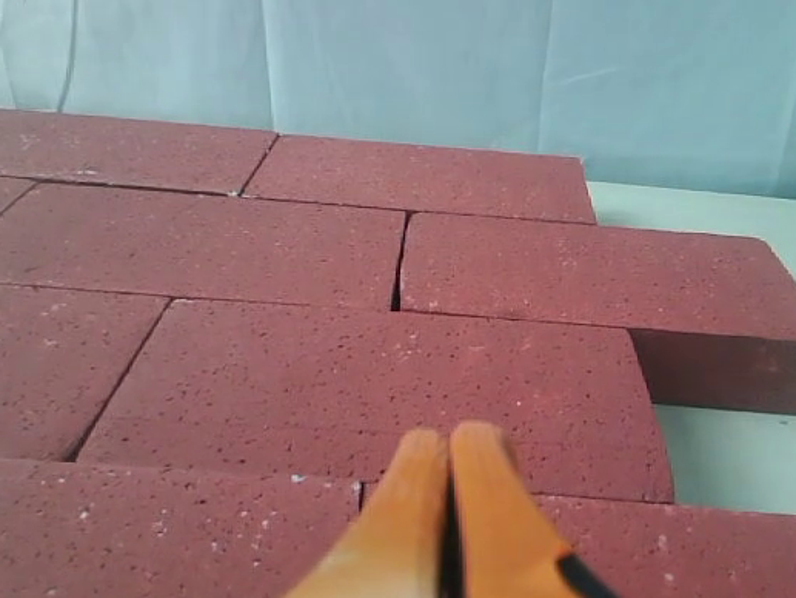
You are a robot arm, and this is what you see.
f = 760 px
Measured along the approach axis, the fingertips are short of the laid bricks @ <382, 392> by 20.1 cm.
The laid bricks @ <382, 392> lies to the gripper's left.
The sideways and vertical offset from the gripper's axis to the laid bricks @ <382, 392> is 3.0 cm to the left and 9.3 cm down.
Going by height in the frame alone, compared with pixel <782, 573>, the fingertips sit higher.
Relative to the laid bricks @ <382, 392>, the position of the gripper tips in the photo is lower.
